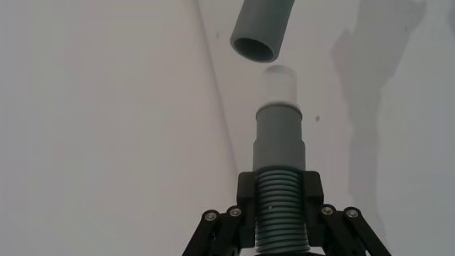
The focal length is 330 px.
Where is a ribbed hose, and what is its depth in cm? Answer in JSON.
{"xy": [280, 225], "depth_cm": 14.4}
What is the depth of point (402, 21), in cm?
26.3
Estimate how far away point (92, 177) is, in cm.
37.5
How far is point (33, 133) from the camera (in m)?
0.370
